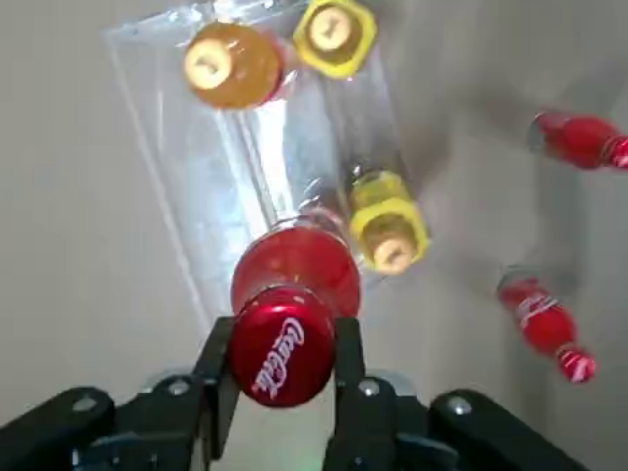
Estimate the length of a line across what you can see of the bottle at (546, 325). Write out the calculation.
True size ≈ 5.0 cm
Opposite edges: (527, 342), (565, 310)
Size in the image = √((565 − 527)² + (342 − 310)²) = 50 px
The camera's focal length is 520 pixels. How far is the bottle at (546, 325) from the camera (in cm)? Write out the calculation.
Depth = focal length × true size / size in the image = 520 × 5.0 / 50 = 52.0 cm
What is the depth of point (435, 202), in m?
0.625
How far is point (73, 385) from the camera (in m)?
0.712
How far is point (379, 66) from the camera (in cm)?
60.2
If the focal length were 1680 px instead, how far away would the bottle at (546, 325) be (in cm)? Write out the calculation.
Depth = focal length × true size / size in the image = 1680 × 5.0 / 50 = 168.0 cm
